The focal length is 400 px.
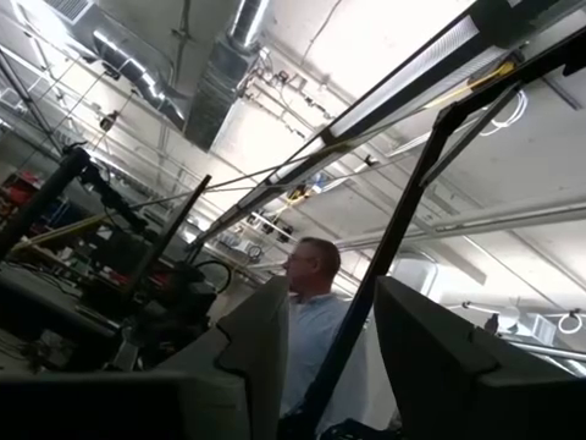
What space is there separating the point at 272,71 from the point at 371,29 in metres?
0.982

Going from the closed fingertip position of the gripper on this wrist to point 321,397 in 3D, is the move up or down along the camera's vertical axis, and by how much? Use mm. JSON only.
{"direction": "down", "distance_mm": 341}

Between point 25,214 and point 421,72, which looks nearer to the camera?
point 25,214

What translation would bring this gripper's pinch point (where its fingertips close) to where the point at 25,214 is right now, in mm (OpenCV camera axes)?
(-773, -35, 1013)

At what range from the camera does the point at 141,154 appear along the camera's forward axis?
217.22 inches

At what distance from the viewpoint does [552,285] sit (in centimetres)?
364.3

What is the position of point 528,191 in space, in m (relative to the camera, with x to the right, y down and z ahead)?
(1.739, -0.211, 2.886)

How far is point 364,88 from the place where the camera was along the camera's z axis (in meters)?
2.668

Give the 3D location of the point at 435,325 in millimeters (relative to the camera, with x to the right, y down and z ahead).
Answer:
(27, 20, 75)

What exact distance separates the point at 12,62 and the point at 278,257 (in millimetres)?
4106

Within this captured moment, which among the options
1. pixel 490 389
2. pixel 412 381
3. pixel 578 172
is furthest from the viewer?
pixel 578 172

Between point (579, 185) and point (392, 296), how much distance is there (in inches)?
124.06

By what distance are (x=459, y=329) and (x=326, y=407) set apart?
81.7 cm

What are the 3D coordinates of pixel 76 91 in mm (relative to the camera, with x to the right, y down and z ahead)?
(-2599, -1543, 4750)

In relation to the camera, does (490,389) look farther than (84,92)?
No

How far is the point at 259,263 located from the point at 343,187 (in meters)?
2.198

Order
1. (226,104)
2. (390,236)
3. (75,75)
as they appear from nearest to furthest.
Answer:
(390,236)
(226,104)
(75,75)

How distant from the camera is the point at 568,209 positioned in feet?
9.000

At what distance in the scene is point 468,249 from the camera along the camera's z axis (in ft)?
12.823

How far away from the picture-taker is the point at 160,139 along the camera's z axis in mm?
4999

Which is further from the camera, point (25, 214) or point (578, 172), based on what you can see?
point (578, 172)

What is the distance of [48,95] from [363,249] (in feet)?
14.569

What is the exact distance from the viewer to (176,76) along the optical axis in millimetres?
3731

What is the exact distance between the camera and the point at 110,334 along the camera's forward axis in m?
1.117

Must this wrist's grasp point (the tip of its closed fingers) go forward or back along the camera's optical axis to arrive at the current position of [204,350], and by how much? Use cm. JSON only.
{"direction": "back", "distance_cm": 4.1}

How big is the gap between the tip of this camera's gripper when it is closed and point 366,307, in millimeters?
796

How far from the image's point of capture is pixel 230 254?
5.687 m
